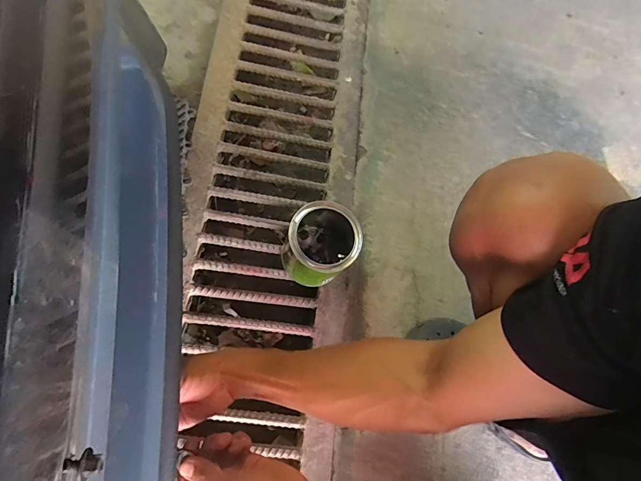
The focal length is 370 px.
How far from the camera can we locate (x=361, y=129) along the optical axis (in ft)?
2.570

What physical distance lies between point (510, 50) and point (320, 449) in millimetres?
928

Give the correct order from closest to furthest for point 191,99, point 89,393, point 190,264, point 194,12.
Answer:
point 89,393 → point 190,264 → point 191,99 → point 194,12

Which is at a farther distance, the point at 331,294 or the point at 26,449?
the point at 331,294

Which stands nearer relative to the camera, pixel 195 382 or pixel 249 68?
pixel 195 382

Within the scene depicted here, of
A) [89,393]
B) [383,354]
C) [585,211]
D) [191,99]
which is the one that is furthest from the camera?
[191,99]

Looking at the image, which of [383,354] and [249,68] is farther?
[249,68]

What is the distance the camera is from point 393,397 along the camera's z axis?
0.356 m

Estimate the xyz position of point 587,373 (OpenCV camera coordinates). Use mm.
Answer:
(176, 88, 246)

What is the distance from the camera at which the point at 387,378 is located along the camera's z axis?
0.364 metres

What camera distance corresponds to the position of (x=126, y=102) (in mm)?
432

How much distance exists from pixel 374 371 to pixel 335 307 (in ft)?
0.941

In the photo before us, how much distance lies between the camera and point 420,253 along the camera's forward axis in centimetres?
68.6

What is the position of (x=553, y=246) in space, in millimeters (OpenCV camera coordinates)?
(166, 4, 266)

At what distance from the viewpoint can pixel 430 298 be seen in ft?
2.171

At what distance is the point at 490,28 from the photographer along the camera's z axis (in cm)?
88.7

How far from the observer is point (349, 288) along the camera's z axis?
0.670 metres

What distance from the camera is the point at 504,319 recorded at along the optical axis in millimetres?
285

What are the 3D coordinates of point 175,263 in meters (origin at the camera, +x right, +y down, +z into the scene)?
(-0.161, 0.025, 0.416)

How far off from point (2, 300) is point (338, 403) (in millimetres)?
312

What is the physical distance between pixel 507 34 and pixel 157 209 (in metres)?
0.898

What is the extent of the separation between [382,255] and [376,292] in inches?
2.77

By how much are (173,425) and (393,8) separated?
0.989 m
